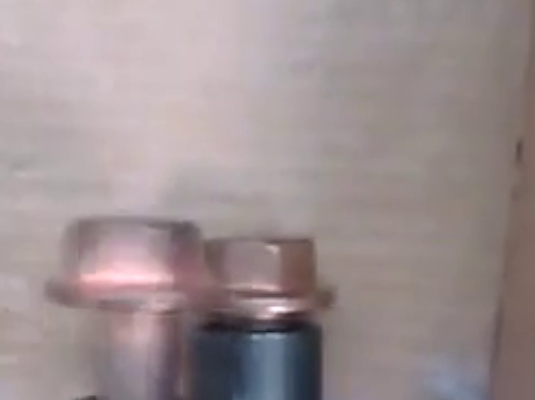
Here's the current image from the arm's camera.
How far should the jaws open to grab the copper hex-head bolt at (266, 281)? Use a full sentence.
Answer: Side to side, the width of the copper hex-head bolt at (266, 281) is about 1.1 cm.
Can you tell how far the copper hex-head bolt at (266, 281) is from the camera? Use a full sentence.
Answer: The camera sees the copper hex-head bolt at (266, 281) at a depth of 12.7 cm.
